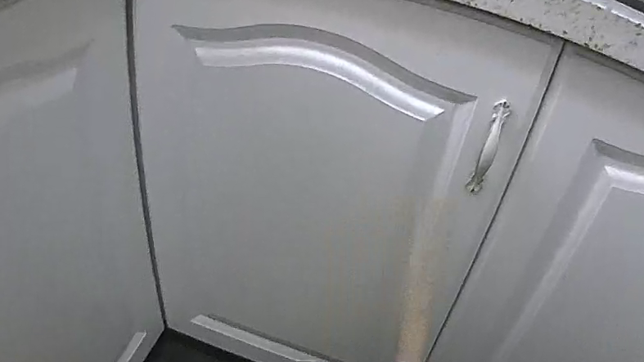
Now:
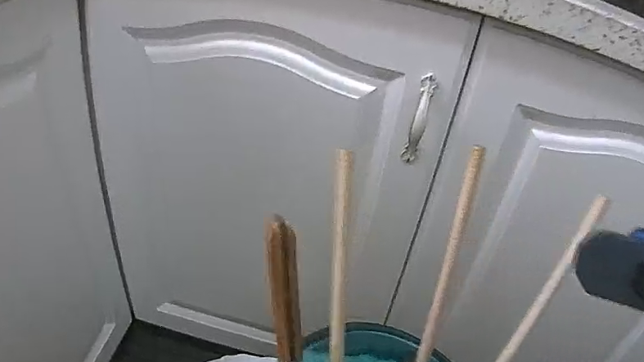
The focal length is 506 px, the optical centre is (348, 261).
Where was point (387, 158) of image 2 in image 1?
[450, 186]
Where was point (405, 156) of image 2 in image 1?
[470, 186]
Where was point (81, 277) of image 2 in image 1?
[113, 285]
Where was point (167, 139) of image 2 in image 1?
[214, 148]
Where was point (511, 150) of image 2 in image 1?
[580, 188]
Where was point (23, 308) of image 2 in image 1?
[49, 316]
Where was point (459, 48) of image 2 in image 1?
[537, 74]
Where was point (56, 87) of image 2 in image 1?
[97, 85]
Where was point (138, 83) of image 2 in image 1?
[186, 87]
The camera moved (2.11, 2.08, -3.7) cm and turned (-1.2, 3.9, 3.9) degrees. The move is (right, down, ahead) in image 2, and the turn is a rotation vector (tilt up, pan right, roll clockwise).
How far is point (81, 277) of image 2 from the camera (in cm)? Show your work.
Same point in image 1: (113, 285)
Lens distortion: too large to triangulate
Estimated depth ≈ 68.6 cm
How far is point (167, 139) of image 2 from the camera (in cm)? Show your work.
Same point in image 1: (214, 148)
Lens distortion: too large to triangulate
Estimated depth ≈ 60.2 cm
